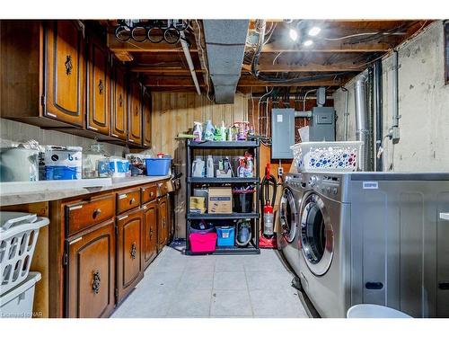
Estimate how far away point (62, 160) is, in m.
1.53
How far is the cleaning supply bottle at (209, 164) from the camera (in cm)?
308.0
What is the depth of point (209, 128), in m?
3.09
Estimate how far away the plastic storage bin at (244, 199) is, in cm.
312.8
